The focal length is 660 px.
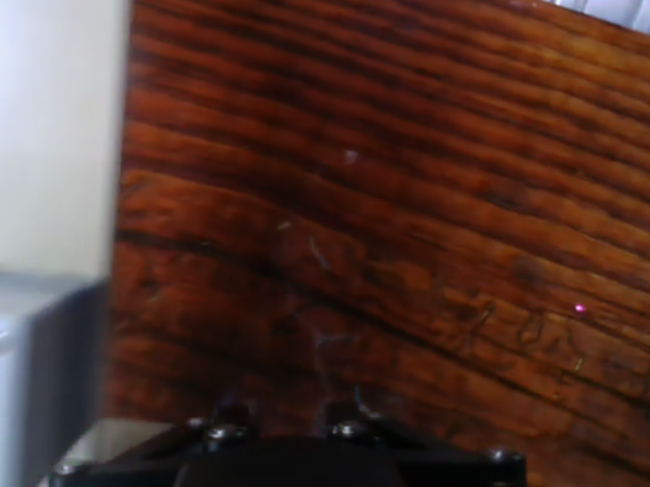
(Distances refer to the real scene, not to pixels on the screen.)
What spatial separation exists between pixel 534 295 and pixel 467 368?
80mm

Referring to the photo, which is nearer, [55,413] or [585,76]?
[55,413]

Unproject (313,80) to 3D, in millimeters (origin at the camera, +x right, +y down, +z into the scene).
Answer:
(-9, -131, 524)

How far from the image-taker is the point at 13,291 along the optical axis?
24.5cm

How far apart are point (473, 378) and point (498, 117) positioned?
0.214 m

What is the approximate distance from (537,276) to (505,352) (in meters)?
0.067

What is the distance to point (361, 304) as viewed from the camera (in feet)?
1.790

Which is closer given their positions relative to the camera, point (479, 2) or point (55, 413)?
point (55, 413)

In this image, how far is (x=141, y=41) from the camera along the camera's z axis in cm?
52.4

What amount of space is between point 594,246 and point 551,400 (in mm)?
131

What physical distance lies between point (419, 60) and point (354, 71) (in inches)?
2.05

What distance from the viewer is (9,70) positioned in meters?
0.278

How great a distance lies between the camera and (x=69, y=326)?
0.249m

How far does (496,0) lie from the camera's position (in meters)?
0.513

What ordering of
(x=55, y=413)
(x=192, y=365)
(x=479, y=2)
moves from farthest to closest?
(x=192, y=365) > (x=479, y=2) > (x=55, y=413)

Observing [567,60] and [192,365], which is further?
[192,365]

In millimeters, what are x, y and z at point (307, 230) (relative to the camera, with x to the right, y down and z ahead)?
(-14, -11, 539)

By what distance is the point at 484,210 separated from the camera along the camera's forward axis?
0.533 metres

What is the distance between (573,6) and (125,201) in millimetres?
387

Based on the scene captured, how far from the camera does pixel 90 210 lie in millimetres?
282

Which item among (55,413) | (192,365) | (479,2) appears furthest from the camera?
(192,365)

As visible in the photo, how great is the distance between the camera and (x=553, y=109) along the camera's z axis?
52.2 cm

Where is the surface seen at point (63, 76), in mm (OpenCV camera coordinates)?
(-112, -72, 277)
